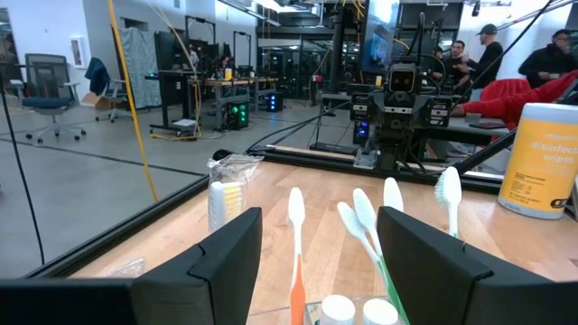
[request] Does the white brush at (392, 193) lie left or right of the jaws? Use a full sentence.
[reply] Compared with the jaws, the white brush at (392, 193) is off to the right.
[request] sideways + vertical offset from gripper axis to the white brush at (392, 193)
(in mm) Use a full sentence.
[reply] Aligning the claw with the white brush at (392, 193) in the tool frame takes 67 mm right and 42 mm down.
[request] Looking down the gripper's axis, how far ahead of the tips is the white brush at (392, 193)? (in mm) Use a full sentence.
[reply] Depth-wise, along the approach, the white brush at (392, 193) lies in front of the fingers by 108 mm.
